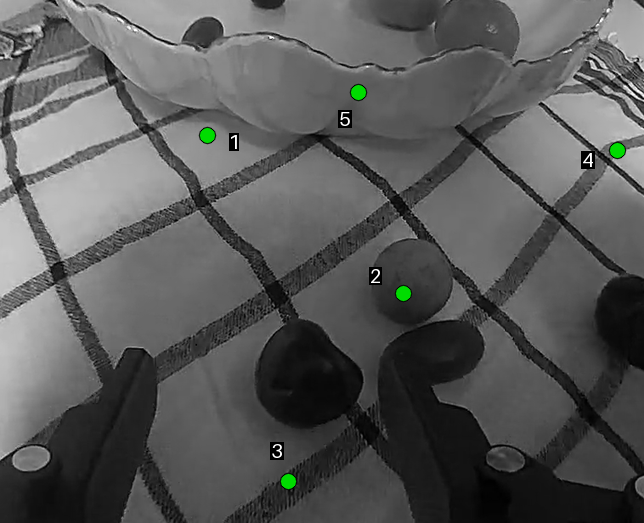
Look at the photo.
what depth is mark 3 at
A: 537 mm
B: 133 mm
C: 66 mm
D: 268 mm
B

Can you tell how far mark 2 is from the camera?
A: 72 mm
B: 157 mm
B

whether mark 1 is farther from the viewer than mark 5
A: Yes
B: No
A

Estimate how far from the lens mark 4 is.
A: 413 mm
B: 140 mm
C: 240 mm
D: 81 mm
C

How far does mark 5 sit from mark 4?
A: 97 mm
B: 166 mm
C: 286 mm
B

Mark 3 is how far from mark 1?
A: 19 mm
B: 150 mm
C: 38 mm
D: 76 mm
B

